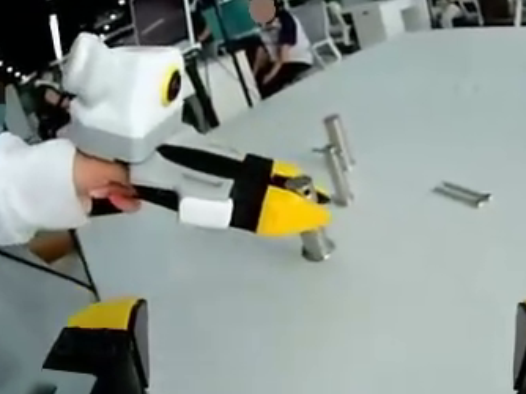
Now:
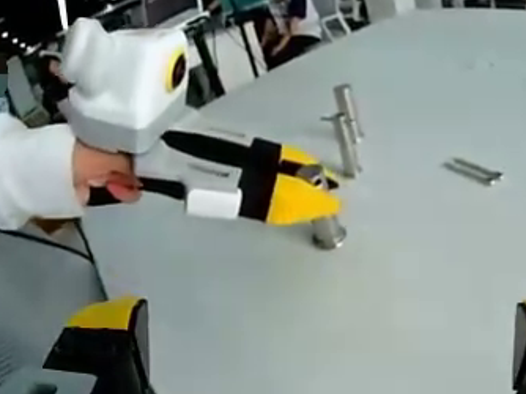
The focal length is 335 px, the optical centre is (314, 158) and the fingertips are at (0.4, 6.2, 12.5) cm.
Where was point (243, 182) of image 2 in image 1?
[234, 192]
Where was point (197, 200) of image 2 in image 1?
[190, 209]
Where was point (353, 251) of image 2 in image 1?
[345, 270]
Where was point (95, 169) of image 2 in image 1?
[95, 179]
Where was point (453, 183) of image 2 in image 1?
[442, 207]
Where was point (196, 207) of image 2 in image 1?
[188, 215]
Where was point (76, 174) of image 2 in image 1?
[77, 184]
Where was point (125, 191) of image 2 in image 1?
[124, 201]
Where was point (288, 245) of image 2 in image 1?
[281, 260]
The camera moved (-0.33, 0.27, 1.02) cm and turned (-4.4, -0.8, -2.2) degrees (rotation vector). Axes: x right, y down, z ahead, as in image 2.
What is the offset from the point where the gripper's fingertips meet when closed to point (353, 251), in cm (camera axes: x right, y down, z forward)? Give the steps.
Same point in image 1: (345, 270)
Lens distortion: small
Without the rotation = (345, 270) rotated by (4.4, 0.8, 2.2) degrees = (345, 243)
Disparity in x = 345 - 353 = -8 px, too small to triangulate
Depth ≈ 23.7 cm
Right of the camera ≈ 2.8 cm
Down from the camera ≈ 6.8 cm
From the fingertips = (right, down, depth) - fingertips = (2.8, 6.8, 23.7) - (0.4, 6.2, 12.5) = (2.4, 0.6, 11.2) cm
Between the fingers? no
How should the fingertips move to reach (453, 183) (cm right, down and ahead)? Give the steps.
Same point in image 1: (442, 207)
Lens distortion: small
Without the rotation = (442, 207) rotated by (4.4, 0.8, 2.2) degrees = (445, 186)
Disparity in x = 445 - 453 = -8 px, too small to triangulate
Depth ≈ 27.0 cm
Right of the camera ≈ 11.9 cm
Down from the camera ≈ 2.2 cm
From the fingertips = (right, down, depth) - fingertips = (11.9, 2.2, 27.0) - (0.4, 6.2, 12.5) = (11.5, -4.0, 14.5) cm
Between the fingers? no
